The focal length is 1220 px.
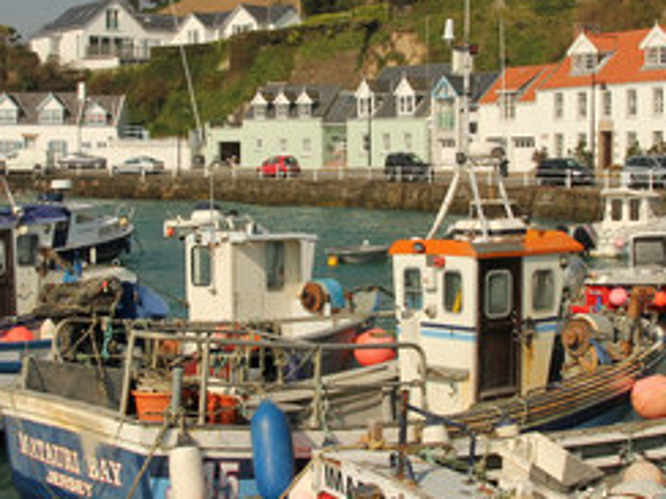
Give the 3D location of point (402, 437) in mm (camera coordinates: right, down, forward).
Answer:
(632, 1703, 11059)

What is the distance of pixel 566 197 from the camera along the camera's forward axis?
52771 millimetres

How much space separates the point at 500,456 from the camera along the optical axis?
1212 centimetres

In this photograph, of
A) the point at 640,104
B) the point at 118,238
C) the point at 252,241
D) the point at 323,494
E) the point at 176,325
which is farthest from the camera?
the point at 640,104

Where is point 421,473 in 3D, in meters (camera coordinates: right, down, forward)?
(0.79, 1.98, 10.83)

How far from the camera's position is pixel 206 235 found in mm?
17062

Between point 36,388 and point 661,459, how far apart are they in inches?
268

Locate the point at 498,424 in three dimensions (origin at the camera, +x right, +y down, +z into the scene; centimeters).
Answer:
(180, 190, 1328)

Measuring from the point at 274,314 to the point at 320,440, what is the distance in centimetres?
531

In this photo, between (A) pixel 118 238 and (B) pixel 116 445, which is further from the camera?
(A) pixel 118 238

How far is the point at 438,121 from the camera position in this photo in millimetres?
74797

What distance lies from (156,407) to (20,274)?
8.59 meters

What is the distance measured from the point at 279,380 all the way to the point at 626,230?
21314mm

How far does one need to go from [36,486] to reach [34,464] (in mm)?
244

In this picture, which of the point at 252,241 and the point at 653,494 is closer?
the point at 653,494

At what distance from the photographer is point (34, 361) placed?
44.0 feet

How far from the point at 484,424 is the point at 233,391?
2.72m

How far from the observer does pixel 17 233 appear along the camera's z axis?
67.4ft

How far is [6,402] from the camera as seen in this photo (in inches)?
520

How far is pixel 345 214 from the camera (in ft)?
198

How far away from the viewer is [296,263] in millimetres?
17514

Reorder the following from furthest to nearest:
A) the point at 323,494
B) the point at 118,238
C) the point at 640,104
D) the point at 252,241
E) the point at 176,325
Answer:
the point at 640,104 → the point at 118,238 → the point at 252,241 → the point at 176,325 → the point at 323,494

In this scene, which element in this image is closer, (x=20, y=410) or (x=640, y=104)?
(x=20, y=410)
